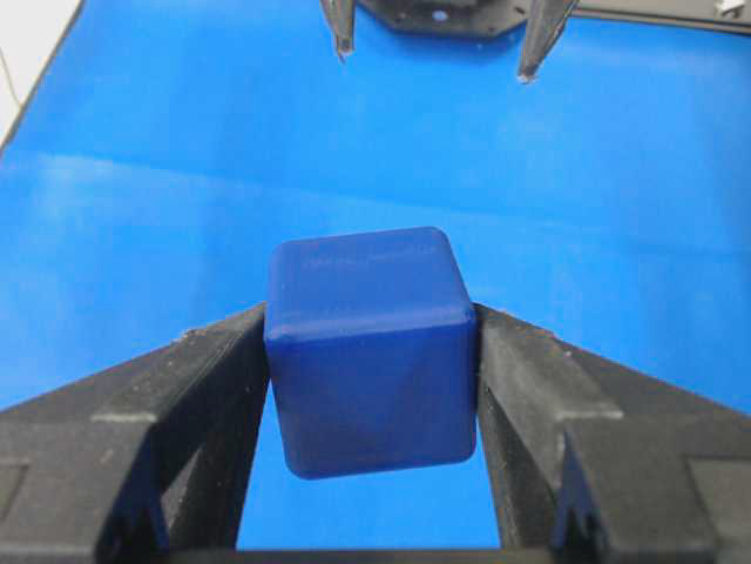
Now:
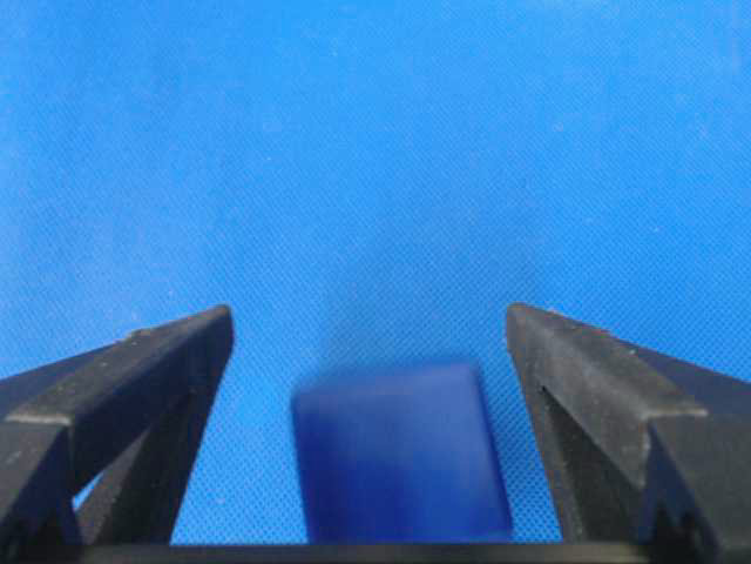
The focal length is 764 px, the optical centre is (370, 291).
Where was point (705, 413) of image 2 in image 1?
on the gripper
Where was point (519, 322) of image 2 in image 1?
moved
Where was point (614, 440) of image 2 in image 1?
on the gripper
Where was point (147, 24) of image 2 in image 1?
[259, 275]
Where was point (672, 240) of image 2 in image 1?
hidden
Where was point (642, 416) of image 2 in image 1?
on the gripper
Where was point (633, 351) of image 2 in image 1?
on the gripper
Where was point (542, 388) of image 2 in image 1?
on the gripper
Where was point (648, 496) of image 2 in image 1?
on the gripper
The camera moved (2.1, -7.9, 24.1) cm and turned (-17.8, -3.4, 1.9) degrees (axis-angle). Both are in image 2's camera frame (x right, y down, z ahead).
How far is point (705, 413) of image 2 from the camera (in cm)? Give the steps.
In image 1: it moves with the camera, so can't triangulate
Estimated depth ≈ 9.5 cm
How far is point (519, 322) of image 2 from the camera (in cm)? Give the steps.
In image 1: it moved, so can't triangulate
Estimated depth ≈ 15.6 cm
